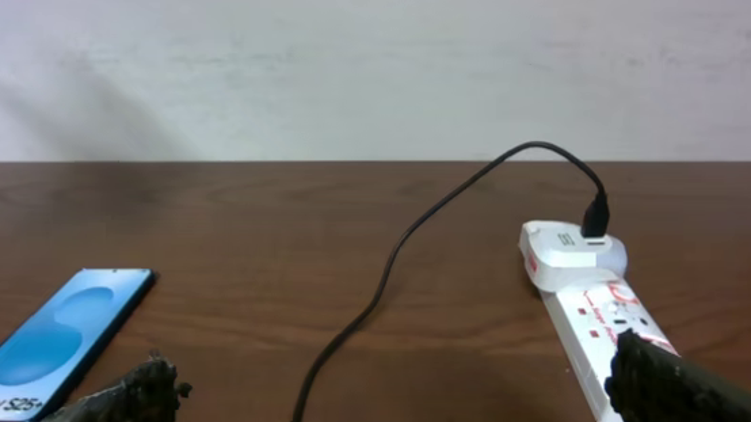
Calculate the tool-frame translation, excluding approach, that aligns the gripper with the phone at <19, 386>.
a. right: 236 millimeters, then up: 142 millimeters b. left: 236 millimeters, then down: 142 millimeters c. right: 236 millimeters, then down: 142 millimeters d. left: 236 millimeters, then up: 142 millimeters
b
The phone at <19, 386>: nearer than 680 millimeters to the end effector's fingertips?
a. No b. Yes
b
